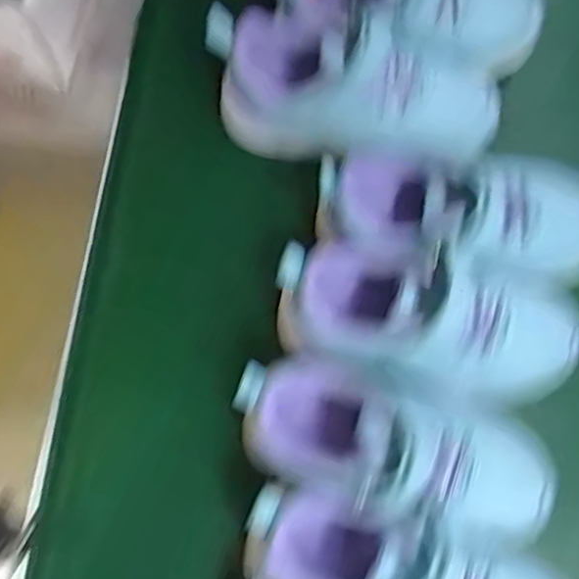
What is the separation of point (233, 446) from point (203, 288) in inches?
4.32

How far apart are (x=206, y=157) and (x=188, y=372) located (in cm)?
15.1

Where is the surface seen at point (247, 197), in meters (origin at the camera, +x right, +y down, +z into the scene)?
(-0.029, -0.063, 0.437)

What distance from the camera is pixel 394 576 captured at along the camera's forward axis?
32.2cm

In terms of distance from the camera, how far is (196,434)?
41.9cm

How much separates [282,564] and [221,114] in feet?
0.924

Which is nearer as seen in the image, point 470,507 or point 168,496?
point 470,507

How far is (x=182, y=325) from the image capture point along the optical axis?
446mm

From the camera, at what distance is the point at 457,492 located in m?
0.352

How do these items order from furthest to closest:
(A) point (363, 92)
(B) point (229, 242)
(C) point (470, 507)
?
(B) point (229, 242) > (A) point (363, 92) > (C) point (470, 507)

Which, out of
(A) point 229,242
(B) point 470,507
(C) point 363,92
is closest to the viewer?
(B) point 470,507

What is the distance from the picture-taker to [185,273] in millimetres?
453

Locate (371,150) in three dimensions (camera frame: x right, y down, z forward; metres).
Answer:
(0.052, -0.088, 0.401)

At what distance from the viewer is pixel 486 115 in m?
0.398

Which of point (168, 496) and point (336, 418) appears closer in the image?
point (336, 418)

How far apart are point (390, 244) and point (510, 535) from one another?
0.175m

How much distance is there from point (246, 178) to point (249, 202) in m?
0.016

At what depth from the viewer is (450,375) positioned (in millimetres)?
366

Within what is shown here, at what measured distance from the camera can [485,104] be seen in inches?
15.74

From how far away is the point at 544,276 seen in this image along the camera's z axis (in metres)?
0.394

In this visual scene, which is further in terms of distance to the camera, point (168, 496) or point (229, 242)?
point (229, 242)

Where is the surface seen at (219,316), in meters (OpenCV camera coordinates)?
(-0.048, 0.019, 0.440)

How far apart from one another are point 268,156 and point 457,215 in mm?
136
